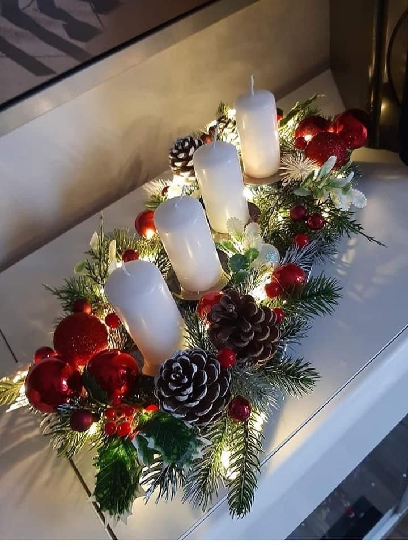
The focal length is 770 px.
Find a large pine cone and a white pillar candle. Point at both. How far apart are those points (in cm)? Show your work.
Large pine cone: at (192, 386), depth ≈ 63.6 cm
White pillar candle: at (147, 311), depth ≈ 66.9 cm
Difference across the image ≈ 7.3 cm
Depth difference = 66.9 − 63.6 = 3.3 cm
Straight-line distance = √(difference across the image² + depth difference²) = √(7.3² + 3.3²) = 8.0 cm
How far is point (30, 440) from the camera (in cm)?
73.1
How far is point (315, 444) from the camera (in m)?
0.688
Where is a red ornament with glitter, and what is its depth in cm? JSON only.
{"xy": [80, 338], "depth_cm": 71.4}
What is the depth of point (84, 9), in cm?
72.7
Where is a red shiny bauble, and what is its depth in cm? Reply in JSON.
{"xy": [52, 384], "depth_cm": 67.4}
